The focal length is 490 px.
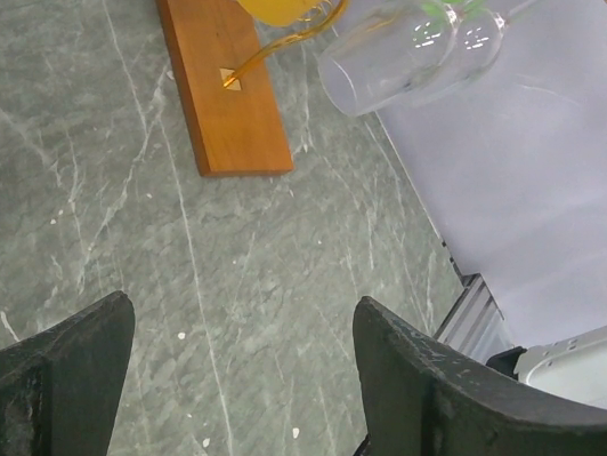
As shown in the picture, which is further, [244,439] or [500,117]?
[500,117]

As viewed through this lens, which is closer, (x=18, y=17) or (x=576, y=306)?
(x=18, y=17)

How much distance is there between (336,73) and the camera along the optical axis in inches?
14.86

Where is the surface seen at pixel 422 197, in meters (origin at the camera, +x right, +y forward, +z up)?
(0.201, 0.859, 0.052)

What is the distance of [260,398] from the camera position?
473 millimetres

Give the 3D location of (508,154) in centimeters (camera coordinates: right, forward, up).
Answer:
(29.9, 75.2, 10.7)

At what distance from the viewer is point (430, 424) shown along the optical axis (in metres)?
0.082

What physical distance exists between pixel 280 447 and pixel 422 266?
37.0 centimetres

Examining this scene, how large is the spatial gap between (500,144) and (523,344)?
0.352 meters

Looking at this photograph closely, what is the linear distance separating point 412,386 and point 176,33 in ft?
1.623

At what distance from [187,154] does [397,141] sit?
0.446 metres

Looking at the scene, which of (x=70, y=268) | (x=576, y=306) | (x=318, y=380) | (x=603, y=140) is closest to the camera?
(x=70, y=268)

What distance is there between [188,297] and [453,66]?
0.949ft

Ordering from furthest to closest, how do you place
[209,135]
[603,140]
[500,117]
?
1. [500,117]
2. [603,140]
3. [209,135]

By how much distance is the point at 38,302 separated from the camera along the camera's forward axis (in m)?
0.353

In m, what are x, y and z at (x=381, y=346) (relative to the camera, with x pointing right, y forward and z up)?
(0.018, 0.113, -0.027)

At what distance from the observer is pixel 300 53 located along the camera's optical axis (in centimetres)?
67.8

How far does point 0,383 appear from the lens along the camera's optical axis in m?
0.074

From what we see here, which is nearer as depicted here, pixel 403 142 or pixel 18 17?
pixel 18 17

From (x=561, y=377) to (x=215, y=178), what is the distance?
0.402 metres

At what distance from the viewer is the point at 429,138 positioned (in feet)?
2.657

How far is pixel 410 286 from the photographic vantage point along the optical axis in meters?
0.707

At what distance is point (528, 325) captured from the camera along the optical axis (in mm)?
848
